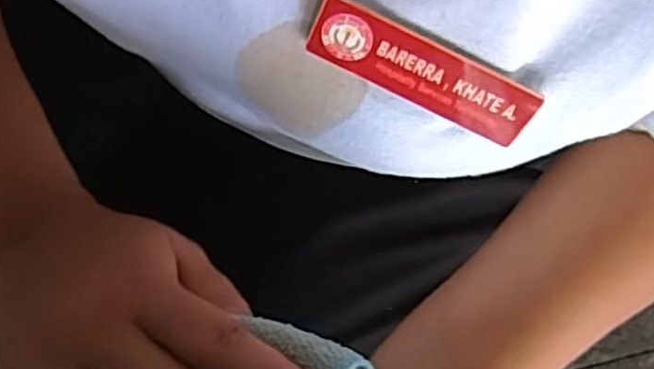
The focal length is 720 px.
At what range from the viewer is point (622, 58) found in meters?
0.20

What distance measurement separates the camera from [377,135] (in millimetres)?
238

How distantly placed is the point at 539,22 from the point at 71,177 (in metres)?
0.19

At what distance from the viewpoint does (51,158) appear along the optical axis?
0.29 meters

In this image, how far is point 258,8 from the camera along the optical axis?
0.22m

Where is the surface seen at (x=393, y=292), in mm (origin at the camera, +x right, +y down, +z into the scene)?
(35, 58, 393)

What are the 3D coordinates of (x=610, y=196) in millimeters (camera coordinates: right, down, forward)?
(117, 5, 307)

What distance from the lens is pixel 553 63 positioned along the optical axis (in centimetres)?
20.9

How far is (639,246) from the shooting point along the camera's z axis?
1.009 feet

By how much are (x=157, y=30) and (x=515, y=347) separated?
0.604 ft

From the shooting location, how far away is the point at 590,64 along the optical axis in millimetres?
205

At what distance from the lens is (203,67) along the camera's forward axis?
10.09 inches

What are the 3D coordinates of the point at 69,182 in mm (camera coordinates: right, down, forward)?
(-105, -1, 289)

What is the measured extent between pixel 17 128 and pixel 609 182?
244mm

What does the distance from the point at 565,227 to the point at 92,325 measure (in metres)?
0.19

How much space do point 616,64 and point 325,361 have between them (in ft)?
0.39

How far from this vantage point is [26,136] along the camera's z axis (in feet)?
0.94
